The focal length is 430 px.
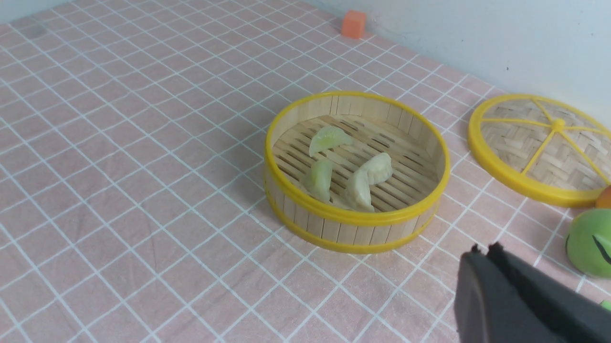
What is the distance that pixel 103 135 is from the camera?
58.6 centimetres

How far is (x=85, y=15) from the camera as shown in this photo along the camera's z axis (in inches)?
31.98

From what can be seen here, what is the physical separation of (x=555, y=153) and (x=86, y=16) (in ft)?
2.70

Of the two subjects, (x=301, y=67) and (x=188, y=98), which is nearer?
(x=188, y=98)

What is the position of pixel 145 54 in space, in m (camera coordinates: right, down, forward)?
(-0.283, -0.210, 0.730)

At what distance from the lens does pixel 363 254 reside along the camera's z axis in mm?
481

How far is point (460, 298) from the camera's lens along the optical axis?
10.3cm

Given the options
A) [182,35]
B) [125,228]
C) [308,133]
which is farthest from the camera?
[182,35]

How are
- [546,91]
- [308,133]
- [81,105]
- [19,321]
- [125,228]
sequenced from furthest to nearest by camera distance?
[546,91] → [81,105] → [308,133] → [125,228] → [19,321]

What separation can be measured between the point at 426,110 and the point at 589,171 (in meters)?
0.23

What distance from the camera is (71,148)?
0.56 meters

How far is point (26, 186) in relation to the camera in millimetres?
518

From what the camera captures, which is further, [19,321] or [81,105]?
[81,105]

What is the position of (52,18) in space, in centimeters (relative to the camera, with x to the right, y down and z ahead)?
(-48.1, -29.6, 79.6)

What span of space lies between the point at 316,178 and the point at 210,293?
16.8 cm

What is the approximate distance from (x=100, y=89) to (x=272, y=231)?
374mm

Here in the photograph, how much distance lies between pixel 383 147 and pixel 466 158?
0.13m

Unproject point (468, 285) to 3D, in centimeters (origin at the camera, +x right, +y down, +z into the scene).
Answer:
(3.4, 2.3, 9.5)

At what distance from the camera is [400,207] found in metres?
0.49

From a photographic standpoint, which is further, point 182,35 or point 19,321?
point 182,35

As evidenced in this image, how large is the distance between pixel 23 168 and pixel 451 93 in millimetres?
622

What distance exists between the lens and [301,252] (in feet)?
1.56

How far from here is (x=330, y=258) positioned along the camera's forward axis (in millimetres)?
472
